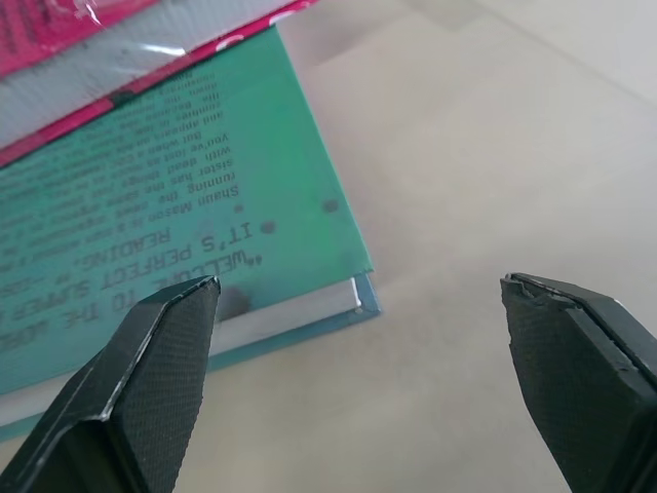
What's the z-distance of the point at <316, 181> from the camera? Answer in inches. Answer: Roughly 5.7 in.
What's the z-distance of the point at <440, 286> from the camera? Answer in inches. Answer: Roughly 5.6 in.
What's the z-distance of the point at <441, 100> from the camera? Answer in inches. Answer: Roughly 7.7 in.
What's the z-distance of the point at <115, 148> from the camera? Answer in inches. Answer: Roughly 6.8 in.
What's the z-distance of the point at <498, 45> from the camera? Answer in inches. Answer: Roughly 8.3 in.
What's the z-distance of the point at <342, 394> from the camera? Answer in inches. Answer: Roughly 5.1 in.
